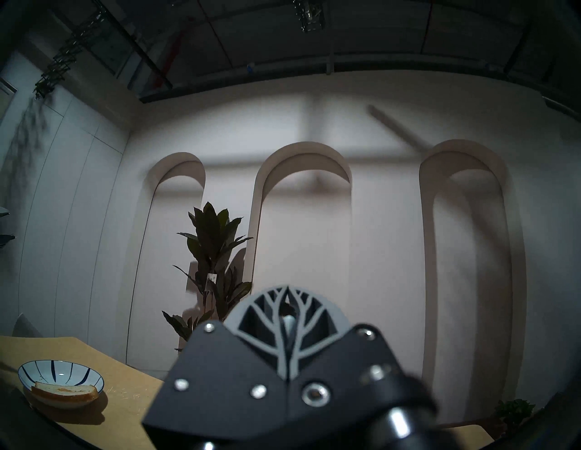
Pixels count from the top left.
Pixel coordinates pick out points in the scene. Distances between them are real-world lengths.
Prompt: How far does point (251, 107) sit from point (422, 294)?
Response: Roughly 2.15 m.

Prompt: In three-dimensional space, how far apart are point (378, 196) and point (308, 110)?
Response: Roughly 1.02 m.

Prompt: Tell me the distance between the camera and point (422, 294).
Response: Roughly 1.35 m.

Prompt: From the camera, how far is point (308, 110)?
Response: Roughly 1.94 m.

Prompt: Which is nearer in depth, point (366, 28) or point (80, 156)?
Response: Point (80, 156).

